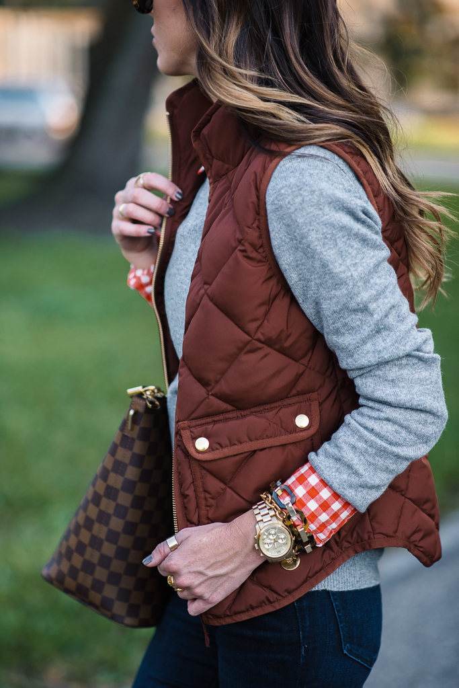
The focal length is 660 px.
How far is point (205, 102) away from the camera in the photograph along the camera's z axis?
1.55 meters

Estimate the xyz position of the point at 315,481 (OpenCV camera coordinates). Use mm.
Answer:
(156, 248, 1191)

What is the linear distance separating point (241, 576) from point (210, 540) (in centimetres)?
10

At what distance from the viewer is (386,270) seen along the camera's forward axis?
1.13 meters

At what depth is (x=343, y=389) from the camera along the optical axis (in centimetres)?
128

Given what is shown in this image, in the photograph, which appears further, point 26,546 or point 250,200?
point 26,546

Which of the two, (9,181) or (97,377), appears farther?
(9,181)

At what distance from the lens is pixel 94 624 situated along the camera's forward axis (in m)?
2.75

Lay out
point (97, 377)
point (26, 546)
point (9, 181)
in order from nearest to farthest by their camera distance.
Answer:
point (26, 546), point (97, 377), point (9, 181)

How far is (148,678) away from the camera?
1606 millimetres

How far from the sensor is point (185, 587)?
121cm

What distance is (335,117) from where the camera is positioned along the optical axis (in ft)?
4.01

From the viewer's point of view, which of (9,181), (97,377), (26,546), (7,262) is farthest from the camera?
(9,181)

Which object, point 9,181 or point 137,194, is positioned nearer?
point 137,194

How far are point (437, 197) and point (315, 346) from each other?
457 millimetres

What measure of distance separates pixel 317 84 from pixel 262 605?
994 mm

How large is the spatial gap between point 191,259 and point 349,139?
15.7 inches

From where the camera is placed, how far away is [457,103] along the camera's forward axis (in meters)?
33.7

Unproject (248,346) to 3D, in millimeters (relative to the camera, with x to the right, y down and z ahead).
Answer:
(34, 4, 1179)

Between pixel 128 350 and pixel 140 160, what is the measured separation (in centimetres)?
725

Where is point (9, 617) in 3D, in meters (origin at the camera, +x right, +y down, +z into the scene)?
(-0.90, 1.11, 2.68)

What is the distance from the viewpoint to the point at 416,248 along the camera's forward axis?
1.35 m

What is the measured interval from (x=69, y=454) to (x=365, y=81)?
3186 mm
